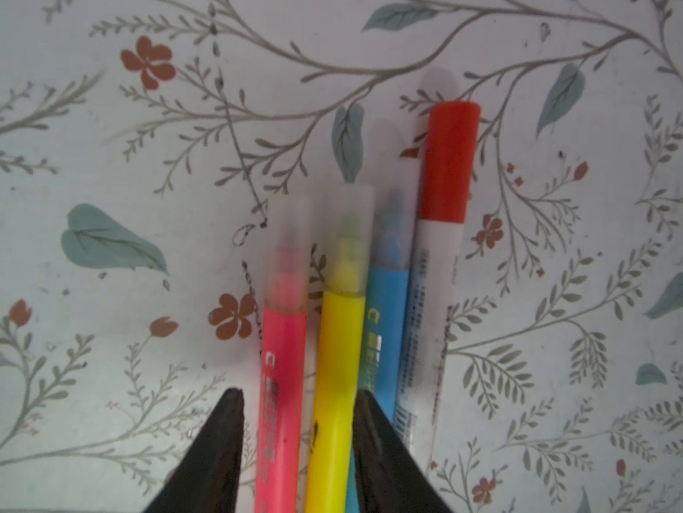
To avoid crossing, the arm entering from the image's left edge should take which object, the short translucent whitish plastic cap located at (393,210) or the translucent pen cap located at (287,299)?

the translucent pen cap

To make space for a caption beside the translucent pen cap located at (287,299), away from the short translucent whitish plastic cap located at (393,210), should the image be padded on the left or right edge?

left

